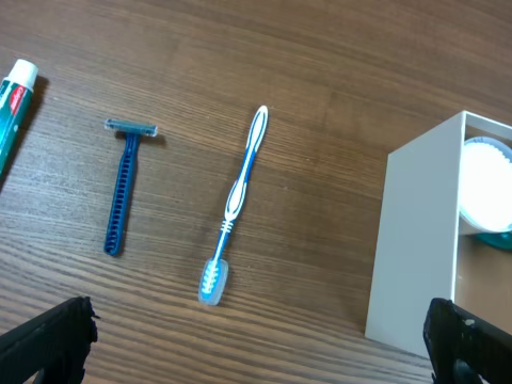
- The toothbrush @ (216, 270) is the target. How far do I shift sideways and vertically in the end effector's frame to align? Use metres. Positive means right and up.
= (-0.035, -0.104)
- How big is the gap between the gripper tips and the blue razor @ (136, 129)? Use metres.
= 0.241
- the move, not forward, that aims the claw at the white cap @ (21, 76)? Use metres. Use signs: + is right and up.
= (-0.194, 0.035)
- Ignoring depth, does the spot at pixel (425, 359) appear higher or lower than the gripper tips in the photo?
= lower
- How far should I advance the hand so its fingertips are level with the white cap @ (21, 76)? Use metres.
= 0.221
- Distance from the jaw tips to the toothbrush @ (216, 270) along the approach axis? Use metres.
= 0.150
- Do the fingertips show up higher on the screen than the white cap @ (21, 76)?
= no
